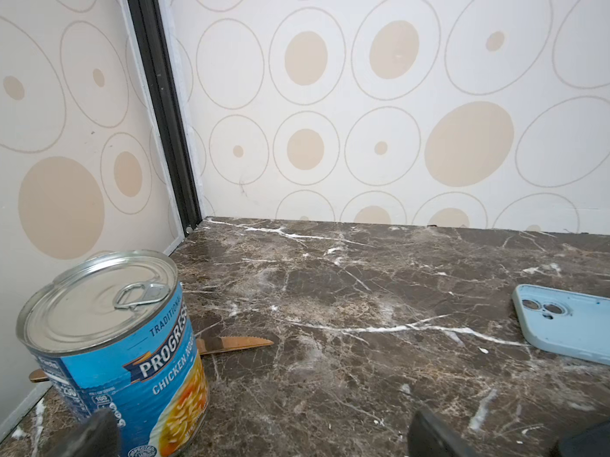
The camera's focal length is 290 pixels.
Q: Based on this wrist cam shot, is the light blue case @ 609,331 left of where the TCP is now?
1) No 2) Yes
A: 1
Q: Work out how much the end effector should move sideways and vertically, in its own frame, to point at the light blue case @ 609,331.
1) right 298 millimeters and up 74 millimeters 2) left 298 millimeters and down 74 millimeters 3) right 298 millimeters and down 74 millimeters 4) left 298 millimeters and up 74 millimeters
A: 3
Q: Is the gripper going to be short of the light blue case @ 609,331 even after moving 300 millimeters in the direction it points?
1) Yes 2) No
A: 2
